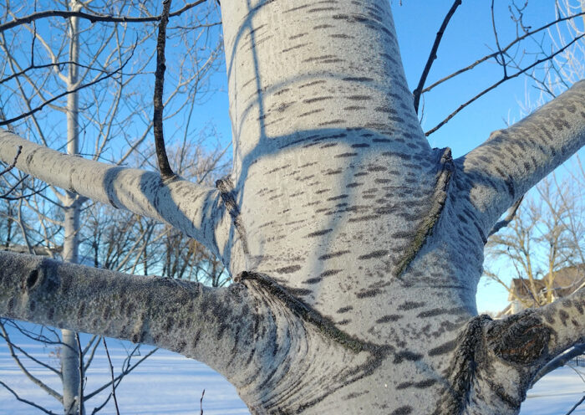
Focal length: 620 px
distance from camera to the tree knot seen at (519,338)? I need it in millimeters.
Around 598 millimeters
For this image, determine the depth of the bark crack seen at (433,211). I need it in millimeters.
Around 679 millimeters
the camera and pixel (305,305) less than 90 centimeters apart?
Yes
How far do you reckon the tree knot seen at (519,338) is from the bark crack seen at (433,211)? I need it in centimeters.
Around 16.0 centimeters
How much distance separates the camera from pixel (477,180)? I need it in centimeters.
Around 76.9 centimeters
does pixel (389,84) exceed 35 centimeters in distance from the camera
Yes
